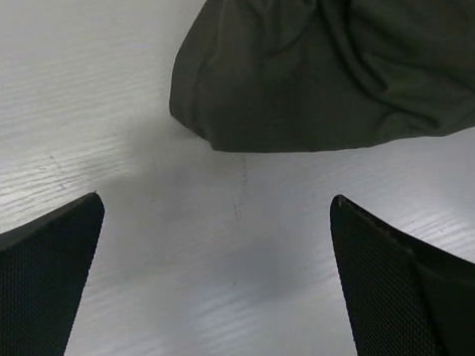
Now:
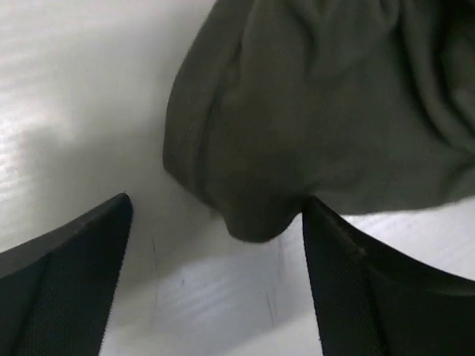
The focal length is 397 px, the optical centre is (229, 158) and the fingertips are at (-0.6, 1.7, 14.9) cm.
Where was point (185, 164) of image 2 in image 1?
[184, 106]
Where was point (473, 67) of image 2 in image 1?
[368, 35]
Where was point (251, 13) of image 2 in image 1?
[219, 12]
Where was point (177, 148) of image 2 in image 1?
[179, 96]
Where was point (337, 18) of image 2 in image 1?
[276, 6]
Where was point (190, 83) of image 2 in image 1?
[187, 55]
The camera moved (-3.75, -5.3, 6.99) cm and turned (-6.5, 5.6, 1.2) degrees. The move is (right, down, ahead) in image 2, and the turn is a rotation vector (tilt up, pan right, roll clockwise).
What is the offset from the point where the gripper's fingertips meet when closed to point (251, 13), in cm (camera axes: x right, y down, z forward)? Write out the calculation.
Match in image 1: (219, 12)
Lens distortion: small
With the camera's turn undone = (219, 12) rotated by (6.5, -5.6, -1.2) degrees = (175, -42)
Disparity in x = 175 - 251 = -76 px
Pixels from centre = 175 - 229 = -54 px
Depth = (focal length · move right - pixels from centre · move ahead) / disparity = (397 · (-3.75) - (-54) · 6.99) / (-76) = (-1488.75 - (-377.46)) / (-76) = -1111.29 / (-76) = 14.6 cm
Right of the camera = (x - centre x) · depth / focal length = (251 - 229) · 14.6 / 397 = 0.8 cm
Down from the camera = (y - centre y) · depth / focal length = (13 - 158) · 14.6 / 397 = -5.3 cm
Offset = (right, down, depth) - fingertips = (0.8, -5.3, 14.6) - (-0.6, 1.7, 14.9) = (1.4, -7.0, -0.3) cm
Between the fingers? no
